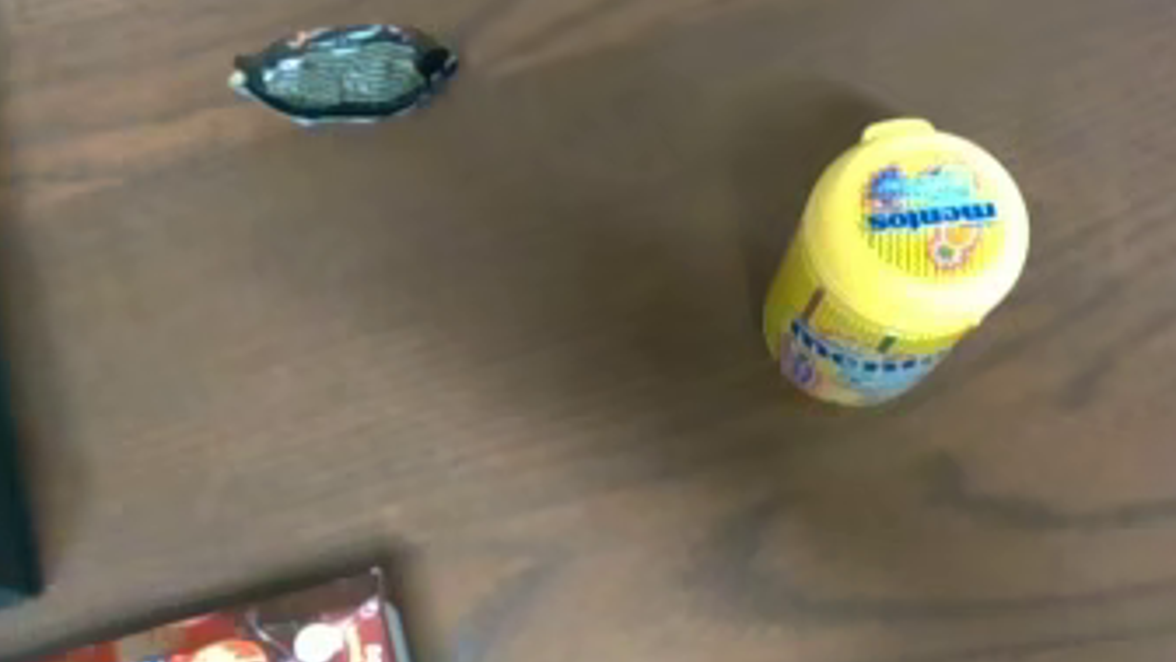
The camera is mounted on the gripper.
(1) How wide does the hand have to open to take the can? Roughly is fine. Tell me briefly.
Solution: The can is roughly 5 cm across.
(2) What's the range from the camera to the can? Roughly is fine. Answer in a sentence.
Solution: The distance from the camera to the can comes out to 29 cm.
